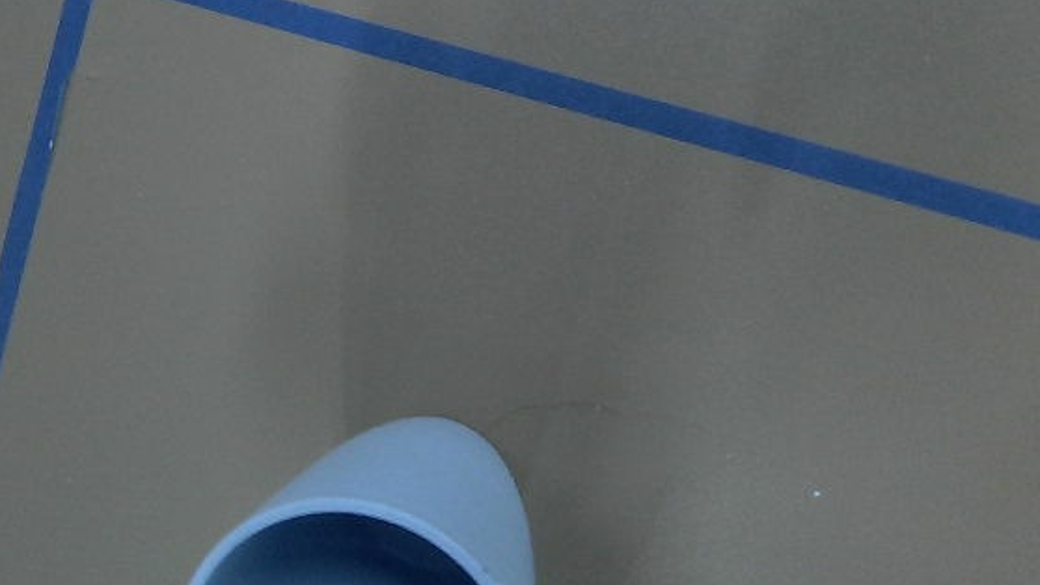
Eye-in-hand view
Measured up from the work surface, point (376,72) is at 0 centimetres.
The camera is 28 centimetres above the work surface.
